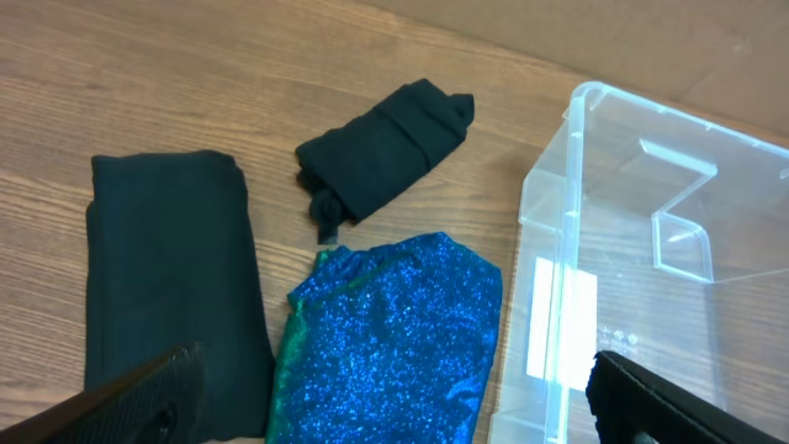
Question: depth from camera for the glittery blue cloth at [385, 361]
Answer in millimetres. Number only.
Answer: 296

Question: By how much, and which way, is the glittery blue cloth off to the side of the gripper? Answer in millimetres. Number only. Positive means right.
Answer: -8

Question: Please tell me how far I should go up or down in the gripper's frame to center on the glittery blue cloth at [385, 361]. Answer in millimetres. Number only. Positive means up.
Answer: -150

